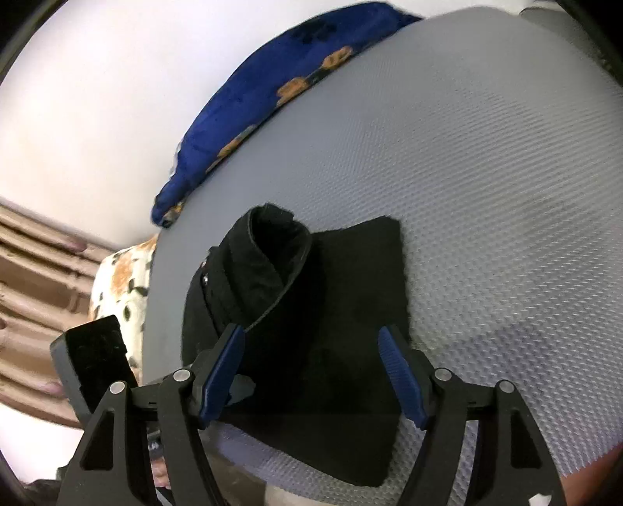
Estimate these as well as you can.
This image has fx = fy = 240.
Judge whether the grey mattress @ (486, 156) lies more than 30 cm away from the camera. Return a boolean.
False

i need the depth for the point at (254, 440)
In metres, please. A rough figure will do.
0.20 m

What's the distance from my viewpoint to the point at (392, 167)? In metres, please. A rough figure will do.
0.20 m

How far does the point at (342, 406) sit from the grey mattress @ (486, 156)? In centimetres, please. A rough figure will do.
23 cm

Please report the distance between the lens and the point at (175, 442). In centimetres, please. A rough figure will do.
4 cm

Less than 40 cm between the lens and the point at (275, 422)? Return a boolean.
True

